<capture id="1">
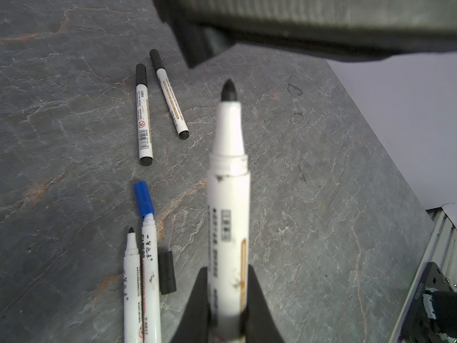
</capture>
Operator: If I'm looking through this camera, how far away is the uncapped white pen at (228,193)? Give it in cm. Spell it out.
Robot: five centimetres
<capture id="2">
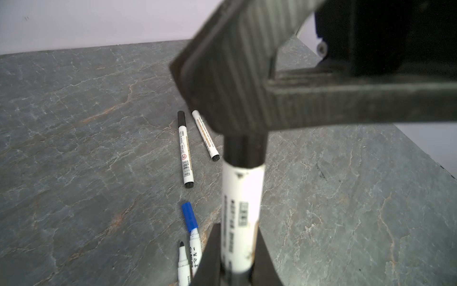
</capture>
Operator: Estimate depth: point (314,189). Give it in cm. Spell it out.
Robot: twenty-nine centimetres
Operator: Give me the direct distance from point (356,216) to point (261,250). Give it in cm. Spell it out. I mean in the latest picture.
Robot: thirty-two centimetres
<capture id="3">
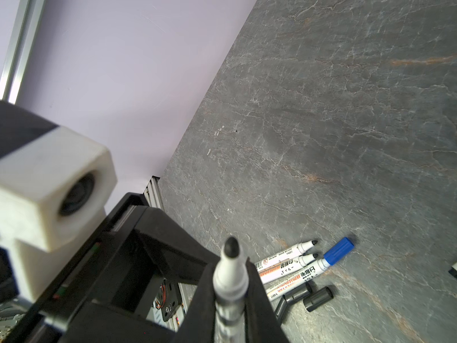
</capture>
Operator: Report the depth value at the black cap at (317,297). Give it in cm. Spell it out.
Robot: twenty-three centimetres
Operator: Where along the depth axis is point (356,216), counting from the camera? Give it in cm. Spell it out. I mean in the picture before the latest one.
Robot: twenty-eight centimetres
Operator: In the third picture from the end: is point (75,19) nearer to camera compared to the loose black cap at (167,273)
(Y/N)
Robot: N
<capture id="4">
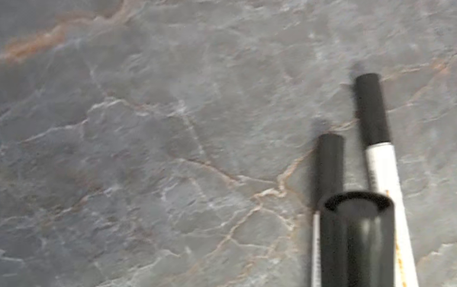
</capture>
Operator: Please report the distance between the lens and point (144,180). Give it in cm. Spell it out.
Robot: eighteen centimetres
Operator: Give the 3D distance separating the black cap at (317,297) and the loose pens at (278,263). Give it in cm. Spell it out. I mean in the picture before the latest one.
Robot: six centimetres
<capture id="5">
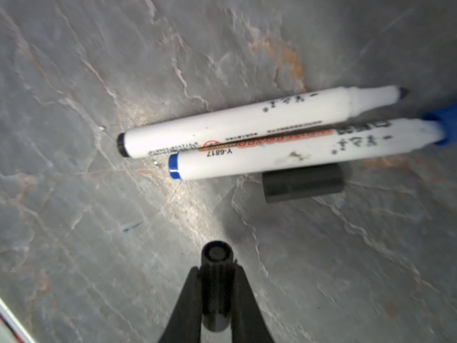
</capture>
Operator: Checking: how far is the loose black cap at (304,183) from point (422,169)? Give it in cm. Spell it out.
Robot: five centimetres
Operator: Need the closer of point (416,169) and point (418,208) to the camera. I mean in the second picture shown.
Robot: point (418,208)
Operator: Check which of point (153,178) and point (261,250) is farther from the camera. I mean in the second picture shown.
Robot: point (153,178)
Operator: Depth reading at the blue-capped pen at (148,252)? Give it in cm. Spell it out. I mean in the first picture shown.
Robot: eighteen centimetres
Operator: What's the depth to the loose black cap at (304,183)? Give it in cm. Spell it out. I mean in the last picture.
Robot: ten centimetres
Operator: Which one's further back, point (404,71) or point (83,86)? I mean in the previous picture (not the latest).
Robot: point (404,71)
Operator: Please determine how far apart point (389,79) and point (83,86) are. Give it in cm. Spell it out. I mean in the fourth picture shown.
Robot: fourteen centimetres
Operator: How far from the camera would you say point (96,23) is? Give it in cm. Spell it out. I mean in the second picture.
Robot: thirty-five centimetres
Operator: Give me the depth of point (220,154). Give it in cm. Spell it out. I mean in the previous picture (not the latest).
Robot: eighteen centimetres
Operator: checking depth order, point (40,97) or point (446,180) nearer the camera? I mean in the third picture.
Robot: point (446,180)
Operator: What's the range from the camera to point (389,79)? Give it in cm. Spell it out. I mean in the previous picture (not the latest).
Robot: twenty-one centimetres
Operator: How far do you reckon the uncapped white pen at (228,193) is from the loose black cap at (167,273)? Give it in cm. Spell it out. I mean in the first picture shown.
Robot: sixteen centimetres
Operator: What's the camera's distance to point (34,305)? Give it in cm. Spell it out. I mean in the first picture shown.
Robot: fourteen centimetres
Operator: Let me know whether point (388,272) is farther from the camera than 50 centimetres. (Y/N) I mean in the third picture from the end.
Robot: N
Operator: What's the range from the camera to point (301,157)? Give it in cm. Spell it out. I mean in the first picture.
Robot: thirty-five centimetres
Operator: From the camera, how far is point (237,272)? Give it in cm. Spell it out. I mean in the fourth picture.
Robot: seventeen centimetres
